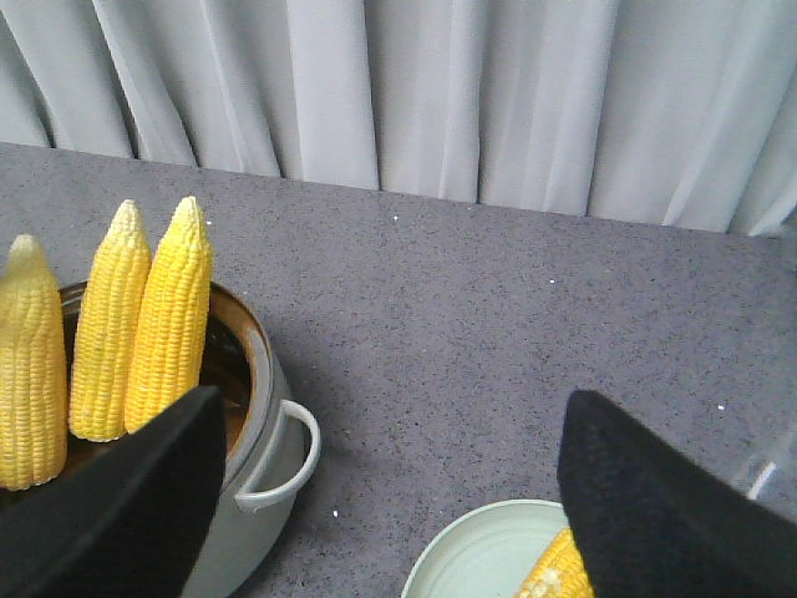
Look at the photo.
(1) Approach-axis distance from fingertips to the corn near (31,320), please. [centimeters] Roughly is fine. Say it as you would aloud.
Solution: twenty-three centimetres
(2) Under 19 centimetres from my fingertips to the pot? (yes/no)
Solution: no
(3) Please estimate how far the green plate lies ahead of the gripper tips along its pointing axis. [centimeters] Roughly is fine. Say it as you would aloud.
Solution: twenty-four centimetres
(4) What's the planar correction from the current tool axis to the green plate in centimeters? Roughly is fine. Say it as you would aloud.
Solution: six centimetres to the right, twenty-seven centimetres down
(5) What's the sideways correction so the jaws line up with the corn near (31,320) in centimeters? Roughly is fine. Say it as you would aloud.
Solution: twenty-two centimetres to the left
